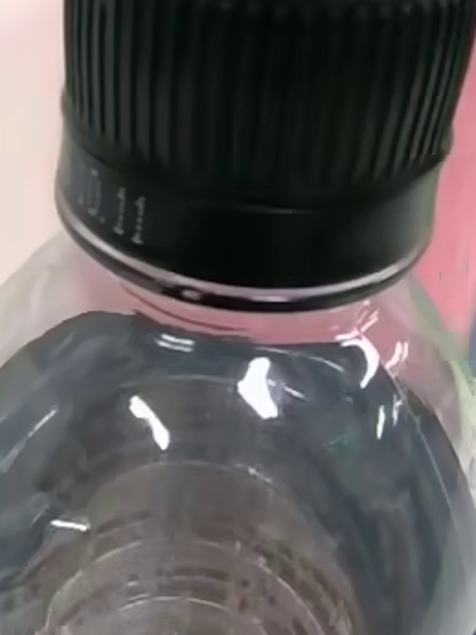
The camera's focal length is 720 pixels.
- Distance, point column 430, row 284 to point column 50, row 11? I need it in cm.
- approx. 20.6 cm
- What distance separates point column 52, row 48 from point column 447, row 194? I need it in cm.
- approx. 19.3 cm
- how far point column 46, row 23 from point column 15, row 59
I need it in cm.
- approx. 2.2 cm
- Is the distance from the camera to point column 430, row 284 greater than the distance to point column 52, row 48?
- no
